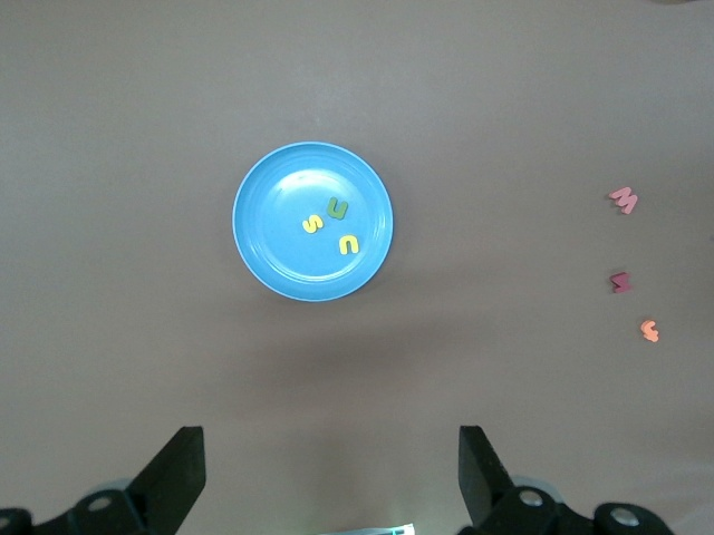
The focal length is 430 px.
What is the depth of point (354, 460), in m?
0.625
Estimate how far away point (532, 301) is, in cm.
58.5
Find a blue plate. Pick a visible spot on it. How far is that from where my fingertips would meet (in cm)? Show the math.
Where the fingertips would meet: pixel (333, 435), depth ≈ 16.4 cm
Blue plate: pixel (314, 206), depth ≈ 54.7 cm
Ahead = object depth - fingertip depth = 54.7 - 16.4 = 38.3 cm
Right of the fingertips ≈ -4.8 cm
Down from the fingertips ≈ -14.5 cm
Total distance = √(ahead² + right² + down²) = √(38.3² + (-4.8)² + (-14.5)²) = 41.2 cm
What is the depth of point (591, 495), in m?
0.647
